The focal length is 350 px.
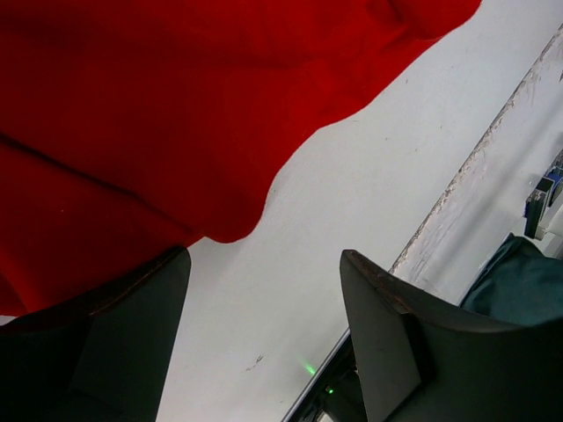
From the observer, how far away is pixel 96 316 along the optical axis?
0.077 m

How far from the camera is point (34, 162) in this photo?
8.8 centimetres

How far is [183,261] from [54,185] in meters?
0.060

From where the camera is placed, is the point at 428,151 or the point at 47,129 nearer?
the point at 47,129

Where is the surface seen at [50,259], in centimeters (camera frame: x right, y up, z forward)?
(-6.8, -1.3, 10.2)

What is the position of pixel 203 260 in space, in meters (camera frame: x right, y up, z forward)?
(-0.039, -0.023, 0.180)

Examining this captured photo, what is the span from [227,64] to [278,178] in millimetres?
88

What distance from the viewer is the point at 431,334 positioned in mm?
64

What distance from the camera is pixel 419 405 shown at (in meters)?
0.073

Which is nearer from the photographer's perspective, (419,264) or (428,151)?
(428,151)

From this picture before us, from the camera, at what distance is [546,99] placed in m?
0.473

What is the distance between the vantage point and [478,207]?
1.684 ft

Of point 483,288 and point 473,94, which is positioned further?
point 483,288

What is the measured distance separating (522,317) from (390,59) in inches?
45.05

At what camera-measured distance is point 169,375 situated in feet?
0.689

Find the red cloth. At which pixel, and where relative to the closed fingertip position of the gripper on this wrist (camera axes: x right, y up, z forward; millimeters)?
[150, 115], offset (-32, 47, -47)

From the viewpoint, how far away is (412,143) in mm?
275

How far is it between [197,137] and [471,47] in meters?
0.254
